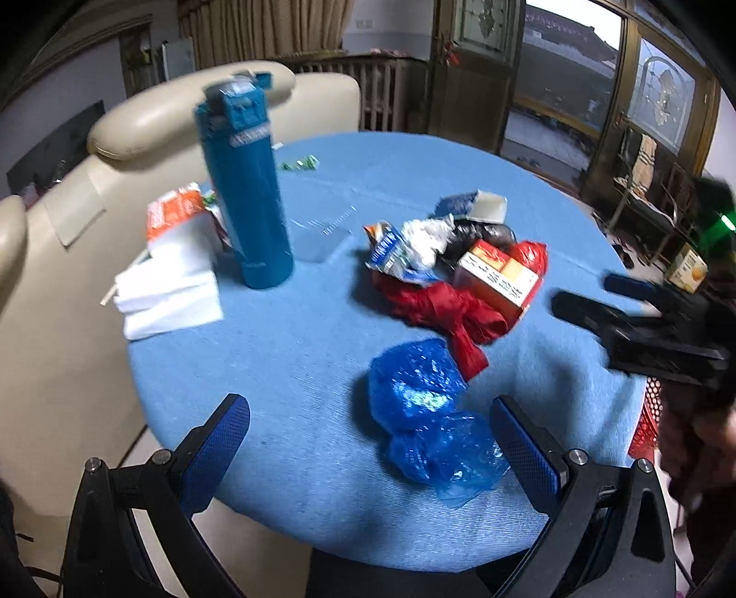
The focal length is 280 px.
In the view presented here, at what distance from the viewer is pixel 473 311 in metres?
0.25

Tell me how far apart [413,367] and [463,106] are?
2139 millimetres

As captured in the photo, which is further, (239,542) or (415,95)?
(415,95)

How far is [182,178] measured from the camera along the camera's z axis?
1.500 ft

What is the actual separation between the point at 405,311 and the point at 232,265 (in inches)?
8.83

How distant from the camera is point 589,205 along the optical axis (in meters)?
1.90

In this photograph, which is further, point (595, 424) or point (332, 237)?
point (332, 237)

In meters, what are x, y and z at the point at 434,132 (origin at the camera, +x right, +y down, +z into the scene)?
(0.470, -1.274, 1.630)

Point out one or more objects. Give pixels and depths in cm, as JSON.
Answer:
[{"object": "crumpled red bag", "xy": [452, 318], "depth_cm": 25.6}, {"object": "tall teal bottle", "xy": [248, 193], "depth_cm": 22.2}, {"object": "crumpled blue plastic bag", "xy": [427, 414], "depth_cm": 17.9}, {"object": "white paper wad", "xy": [425, 239], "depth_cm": 29.1}, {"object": "blue wrapper", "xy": [390, 255], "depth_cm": 26.5}, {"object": "blue cloth", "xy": [322, 368], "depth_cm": 25.0}]

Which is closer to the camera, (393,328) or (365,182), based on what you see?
(393,328)

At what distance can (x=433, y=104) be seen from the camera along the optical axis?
142.9 centimetres

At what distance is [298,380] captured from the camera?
242 mm

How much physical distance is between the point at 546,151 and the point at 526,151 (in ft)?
0.72

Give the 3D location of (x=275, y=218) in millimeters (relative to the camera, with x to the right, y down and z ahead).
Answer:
(-93, -98, 264)

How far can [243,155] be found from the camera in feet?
0.63

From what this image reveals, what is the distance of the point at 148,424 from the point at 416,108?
2307 mm

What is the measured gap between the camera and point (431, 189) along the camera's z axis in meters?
0.46

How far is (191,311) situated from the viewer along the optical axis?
271 mm
